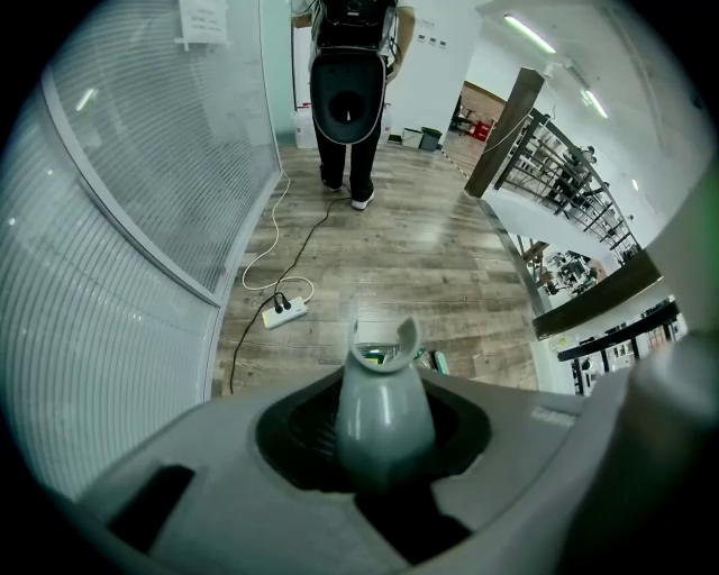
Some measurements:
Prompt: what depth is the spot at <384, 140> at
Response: 1.98 m

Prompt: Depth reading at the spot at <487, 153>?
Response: 1.14 m

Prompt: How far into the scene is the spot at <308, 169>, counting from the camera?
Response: 1.43 m

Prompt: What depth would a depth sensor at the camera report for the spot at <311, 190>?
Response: 1.25 m

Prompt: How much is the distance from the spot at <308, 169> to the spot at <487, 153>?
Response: 1.72 m

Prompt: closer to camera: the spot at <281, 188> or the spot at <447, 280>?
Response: The spot at <447, 280>

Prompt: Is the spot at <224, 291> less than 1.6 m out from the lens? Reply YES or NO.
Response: YES

